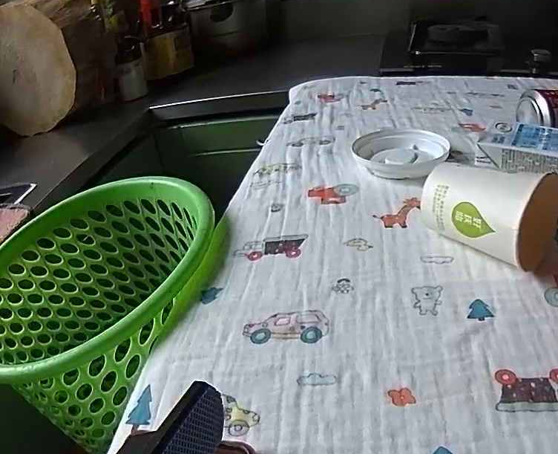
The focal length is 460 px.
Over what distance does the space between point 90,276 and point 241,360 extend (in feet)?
1.059

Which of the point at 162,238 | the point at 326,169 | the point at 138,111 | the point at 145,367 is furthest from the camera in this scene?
the point at 138,111

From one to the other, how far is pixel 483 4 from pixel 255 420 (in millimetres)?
1195

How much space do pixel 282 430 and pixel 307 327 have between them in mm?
74

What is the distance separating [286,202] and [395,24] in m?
0.937

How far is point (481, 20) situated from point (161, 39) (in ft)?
2.395

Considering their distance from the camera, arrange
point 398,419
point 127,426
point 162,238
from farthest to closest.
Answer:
point 162,238
point 127,426
point 398,419

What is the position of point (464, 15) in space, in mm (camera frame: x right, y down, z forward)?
(461, -580, 1062)

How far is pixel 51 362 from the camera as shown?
0.271 metres

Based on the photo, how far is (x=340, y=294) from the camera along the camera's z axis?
0.966 ft

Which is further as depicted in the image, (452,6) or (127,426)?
(452,6)

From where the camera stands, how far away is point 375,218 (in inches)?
14.20

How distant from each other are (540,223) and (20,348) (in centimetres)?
49.2

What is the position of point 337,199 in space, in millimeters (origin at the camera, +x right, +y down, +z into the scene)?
(50, -24, 396)

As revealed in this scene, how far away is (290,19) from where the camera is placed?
1193 mm

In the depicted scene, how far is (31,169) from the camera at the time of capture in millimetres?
718

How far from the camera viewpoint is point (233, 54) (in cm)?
109.5

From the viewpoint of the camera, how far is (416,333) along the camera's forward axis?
0.252 meters

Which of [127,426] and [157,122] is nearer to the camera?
[127,426]

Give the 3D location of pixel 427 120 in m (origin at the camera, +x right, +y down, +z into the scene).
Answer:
(0.175, -0.132, 0.525)

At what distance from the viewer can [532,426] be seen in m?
0.182

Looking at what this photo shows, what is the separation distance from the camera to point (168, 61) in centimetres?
97.0

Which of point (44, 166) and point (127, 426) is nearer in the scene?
point (127, 426)
